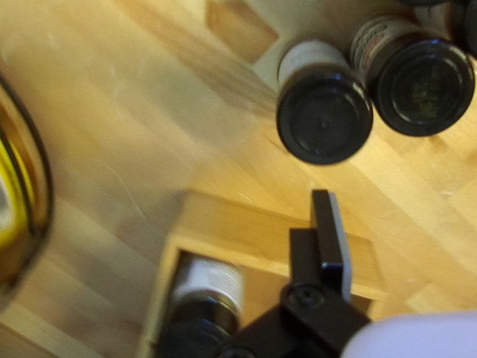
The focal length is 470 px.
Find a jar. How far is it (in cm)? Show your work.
Pixel: (413, 66)
Edge pixels: (370, 94), (458, 48)
Span in the image = sqrt((458 - 370)^2 + (94 - 48)^2) = 99 px
Actual span: about 4.1 cm
Distance from the camera = focal length * actual span / span in the image = 470 * 4.1 / 99 = 19.5 cm
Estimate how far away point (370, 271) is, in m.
0.329
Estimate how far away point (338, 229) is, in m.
0.125
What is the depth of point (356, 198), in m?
0.353
